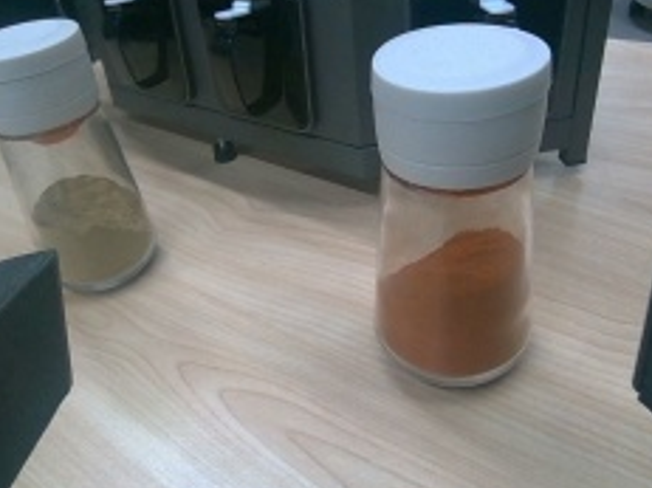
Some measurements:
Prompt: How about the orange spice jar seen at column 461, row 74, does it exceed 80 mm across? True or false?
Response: false

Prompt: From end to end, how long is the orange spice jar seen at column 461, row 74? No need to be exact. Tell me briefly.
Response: Probably 142 mm.

